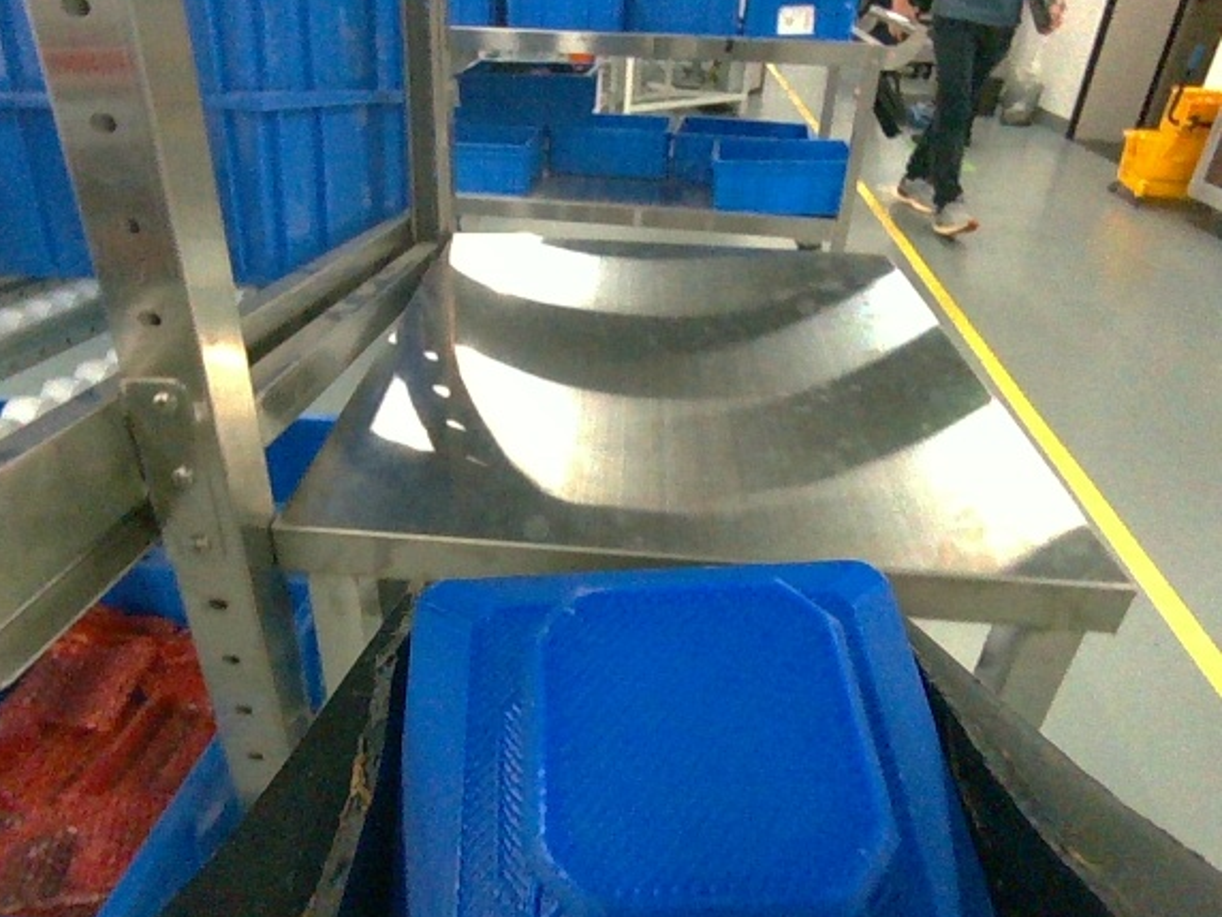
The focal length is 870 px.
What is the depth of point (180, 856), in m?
0.681
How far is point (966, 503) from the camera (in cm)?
60.5
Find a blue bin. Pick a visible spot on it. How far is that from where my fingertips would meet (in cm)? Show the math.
Where the fingertips would meet: at (632, 629), depth ≈ 10.0 cm
Blue bin: at (693, 742), depth ≈ 7.1 cm
Forward = object depth - fingertip depth = 7.1 - 10.0 = -2.9 cm
Right of the fingertips ≈ 0.2 cm
Down from the fingertips ≈ 0.3 cm
Straight-line distance = √(forward² + right² + down²) = √((-2.9)² + 0.2² + 0.3²) = 2.9 cm
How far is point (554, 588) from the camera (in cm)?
8.2
